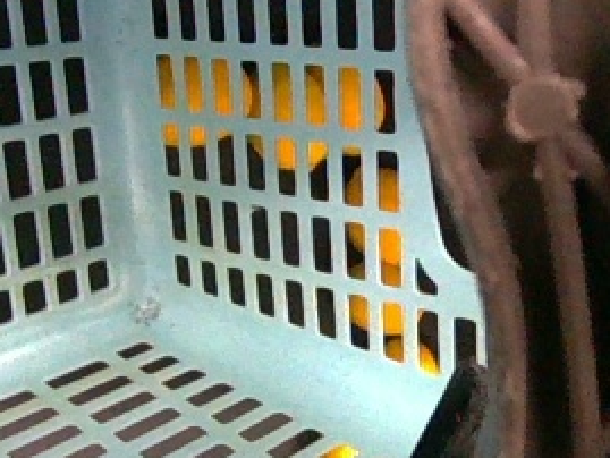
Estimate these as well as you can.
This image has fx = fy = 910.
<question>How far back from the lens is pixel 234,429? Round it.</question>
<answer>About 13 in.</answer>
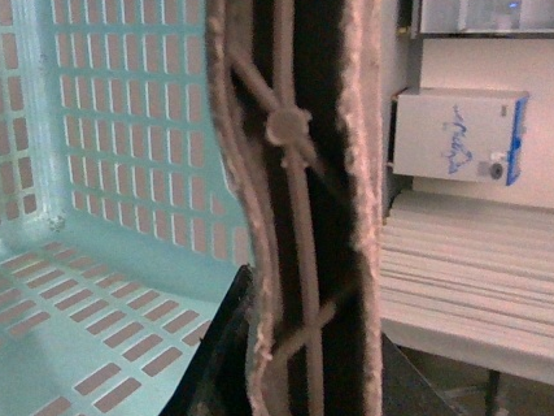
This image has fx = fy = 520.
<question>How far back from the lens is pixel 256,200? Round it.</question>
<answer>About 3 in.</answer>
